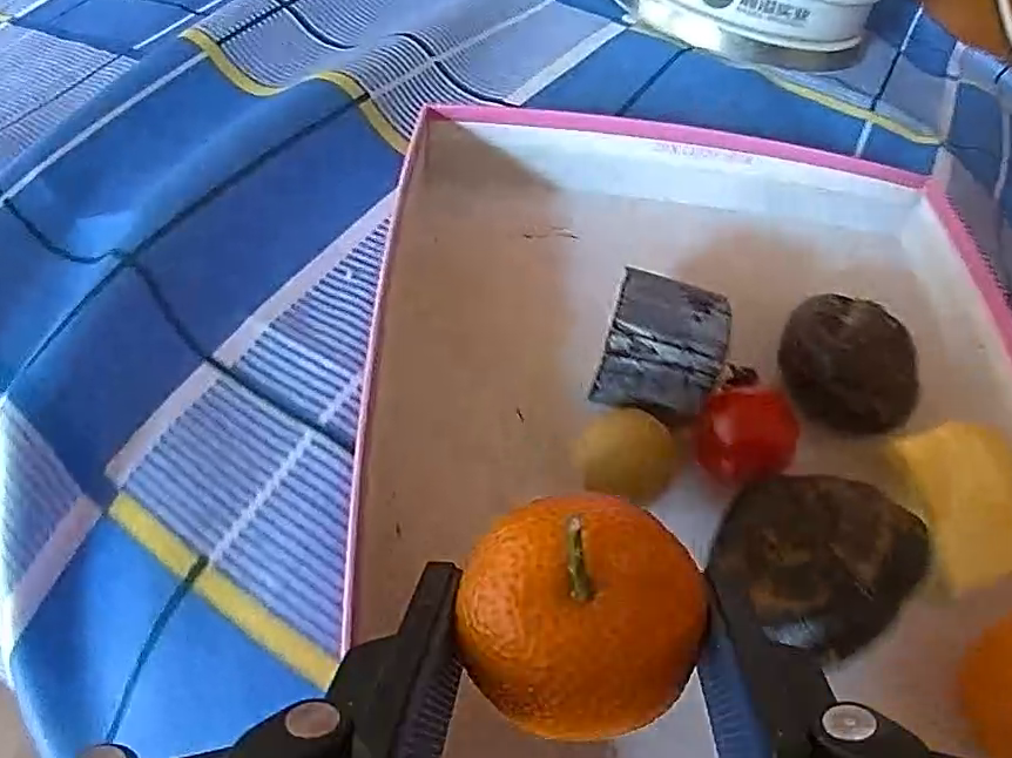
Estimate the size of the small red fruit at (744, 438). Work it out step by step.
Physical size: about 2.6 cm
Edges: (721, 482), (772, 387)
Apparent size = sqrt((772 - 721)^2 + (482 - 387)^2) = 108 px
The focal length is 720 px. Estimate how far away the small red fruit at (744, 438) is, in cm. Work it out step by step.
Distance from the camera = focal length * physical size / apparent size = 720 * 2.6 / 108 = 17.3 cm
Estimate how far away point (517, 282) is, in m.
0.210
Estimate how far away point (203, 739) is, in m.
0.127
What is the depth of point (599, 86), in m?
0.289
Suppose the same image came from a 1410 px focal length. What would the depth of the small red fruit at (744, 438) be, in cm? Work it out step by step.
Distance from the camera = focal length * physical size / apparent size = 1410 * 2.6 / 108 = 33.9 cm
